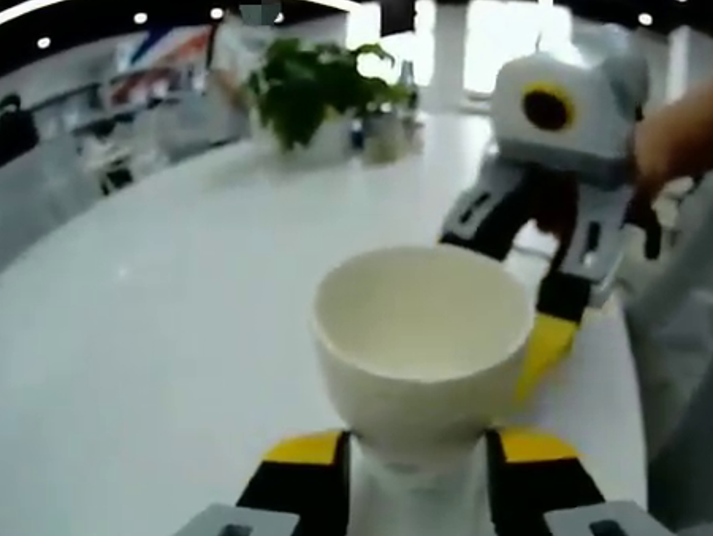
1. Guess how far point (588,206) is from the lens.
Its depth is about 0.143 m.
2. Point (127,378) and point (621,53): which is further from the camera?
Point (127,378), it's more distant.
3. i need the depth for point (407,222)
Maybe 0.435 m.
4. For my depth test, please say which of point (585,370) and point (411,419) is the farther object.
Point (585,370) is the more distant one.
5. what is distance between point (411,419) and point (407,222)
I get 0.365 m.
